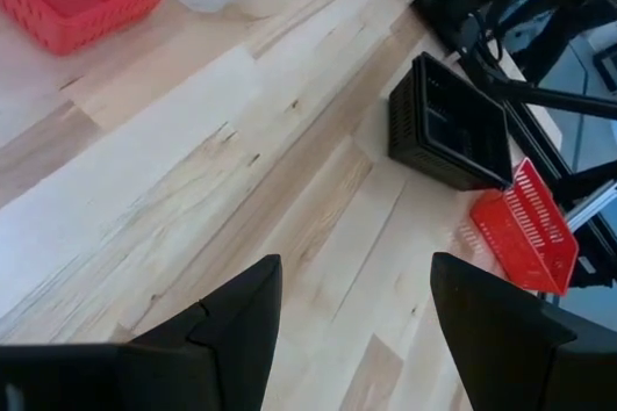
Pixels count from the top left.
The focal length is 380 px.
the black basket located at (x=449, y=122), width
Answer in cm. 17.1 centimeters
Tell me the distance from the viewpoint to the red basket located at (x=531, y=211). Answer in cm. 53.9 centimeters
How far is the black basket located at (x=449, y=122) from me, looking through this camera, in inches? 19.8 inches
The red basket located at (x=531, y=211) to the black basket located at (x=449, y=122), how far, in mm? 182 millimeters
